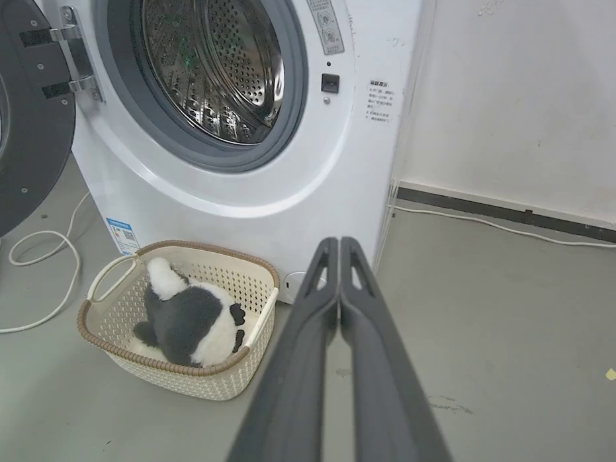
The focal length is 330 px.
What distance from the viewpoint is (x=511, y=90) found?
2.482ft

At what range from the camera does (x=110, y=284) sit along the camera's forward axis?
806 mm

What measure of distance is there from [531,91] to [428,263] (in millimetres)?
491

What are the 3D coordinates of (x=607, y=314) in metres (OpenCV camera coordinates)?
(0.696, 0.194, 0.693)

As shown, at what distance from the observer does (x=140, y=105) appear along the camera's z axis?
0.546 metres

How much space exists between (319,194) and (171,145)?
280 millimetres

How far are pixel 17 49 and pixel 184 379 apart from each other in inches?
20.39

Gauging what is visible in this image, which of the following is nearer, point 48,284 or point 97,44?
point 97,44

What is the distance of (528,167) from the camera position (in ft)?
2.784

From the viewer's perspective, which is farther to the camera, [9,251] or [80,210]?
[80,210]

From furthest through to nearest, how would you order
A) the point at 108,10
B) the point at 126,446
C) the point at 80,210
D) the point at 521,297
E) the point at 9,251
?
the point at 80,210, the point at 9,251, the point at 521,297, the point at 126,446, the point at 108,10

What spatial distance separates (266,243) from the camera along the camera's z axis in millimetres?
601

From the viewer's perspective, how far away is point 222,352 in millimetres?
569

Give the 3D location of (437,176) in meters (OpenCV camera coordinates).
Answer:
(0.391, -0.167, 0.962)

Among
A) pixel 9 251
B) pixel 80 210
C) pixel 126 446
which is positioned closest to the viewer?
pixel 126 446

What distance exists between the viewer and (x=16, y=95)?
1.540 ft

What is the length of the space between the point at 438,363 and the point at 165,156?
0.640m

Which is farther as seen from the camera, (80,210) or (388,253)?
(80,210)

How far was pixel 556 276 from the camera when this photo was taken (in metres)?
0.786

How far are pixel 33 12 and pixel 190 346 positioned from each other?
531 mm

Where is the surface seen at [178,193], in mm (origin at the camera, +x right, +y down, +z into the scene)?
(-238, -70, 619)

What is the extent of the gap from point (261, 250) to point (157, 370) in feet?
0.819

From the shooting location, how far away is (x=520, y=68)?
722mm
